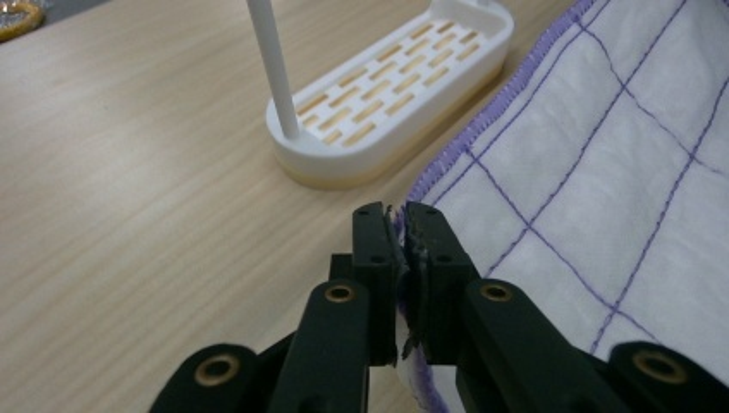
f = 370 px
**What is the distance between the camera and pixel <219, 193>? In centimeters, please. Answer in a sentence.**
Pixel <219, 193> is at a depth of 18.7 cm.

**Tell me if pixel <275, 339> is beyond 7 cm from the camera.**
yes

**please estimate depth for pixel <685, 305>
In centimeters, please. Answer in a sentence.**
Pixel <685, 305> sits 14.4 cm from the camera.

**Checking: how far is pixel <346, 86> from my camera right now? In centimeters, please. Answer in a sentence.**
Looking through the camera, pixel <346, 86> is about 21.2 cm away.

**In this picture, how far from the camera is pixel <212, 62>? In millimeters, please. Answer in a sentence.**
The range from the camera to pixel <212, 62> is 252 mm.

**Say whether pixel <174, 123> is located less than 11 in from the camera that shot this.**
yes

